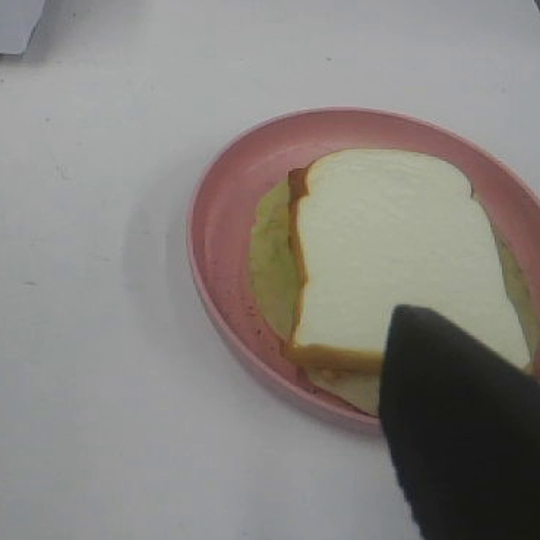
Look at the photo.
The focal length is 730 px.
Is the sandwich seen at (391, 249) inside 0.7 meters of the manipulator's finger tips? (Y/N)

Y.

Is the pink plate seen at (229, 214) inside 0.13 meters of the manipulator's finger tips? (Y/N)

N.

